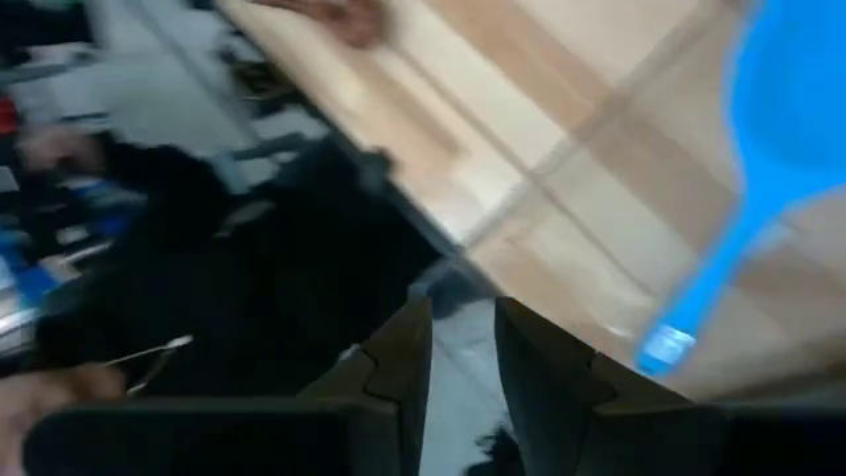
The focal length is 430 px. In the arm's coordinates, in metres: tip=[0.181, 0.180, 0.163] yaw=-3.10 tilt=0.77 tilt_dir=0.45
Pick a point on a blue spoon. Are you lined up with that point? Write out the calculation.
Blue spoon: at (788, 87)
Going straight down, the gripper lands at: (677, 122)
Error right in the picture ≈ 0.036 m
Error up in the picture ≈ 0.026 m
Picture right, in the arm's axes = (cos(yaw), sin(yaw)) = (cos(-3.10), sin(-3.10)) = (-0.999, -0.042)
Picture up, in the arm's axes = (-sin(yaw), cos(yaw)) = (0.042, -0.999)
Move = error right * picture right + error up * picture up = 0.036 * (-0.999, -0.042) + 0.026 * (0.042, -0.999) = (-0.035, -0.027) m
Target = tip + move = (0.181, 0.180) + (-0.035, -0.027) = (0.146, 0.153) m
Length of the move = sqrt((-0.035)^2 + (-0.027)^2) = 0.044 m
Lined up (within 0.02 m)? 0.044 >= 0.02, so no
